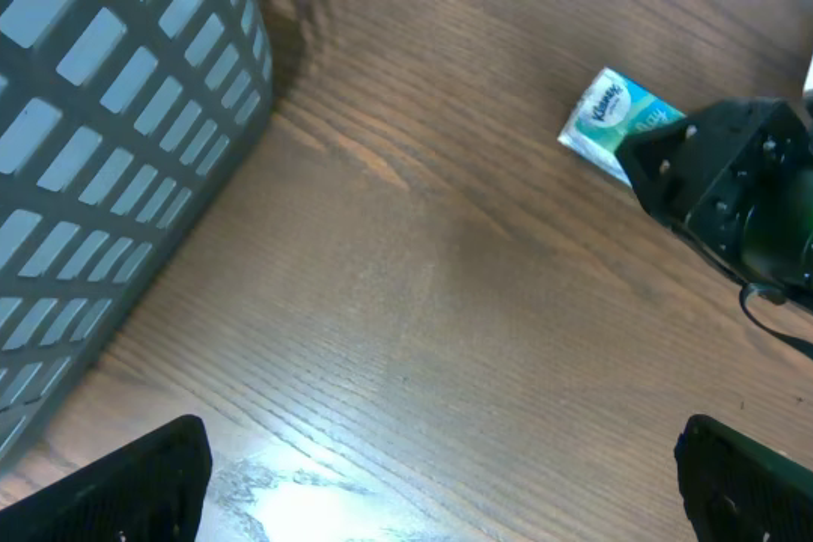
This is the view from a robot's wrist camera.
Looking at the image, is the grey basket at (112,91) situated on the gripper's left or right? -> left
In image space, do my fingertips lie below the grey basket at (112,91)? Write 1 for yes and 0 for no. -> 1
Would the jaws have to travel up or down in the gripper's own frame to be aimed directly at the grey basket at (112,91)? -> up
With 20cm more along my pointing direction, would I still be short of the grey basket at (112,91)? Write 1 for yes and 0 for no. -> 0
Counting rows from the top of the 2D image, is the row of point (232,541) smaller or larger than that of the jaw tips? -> larger
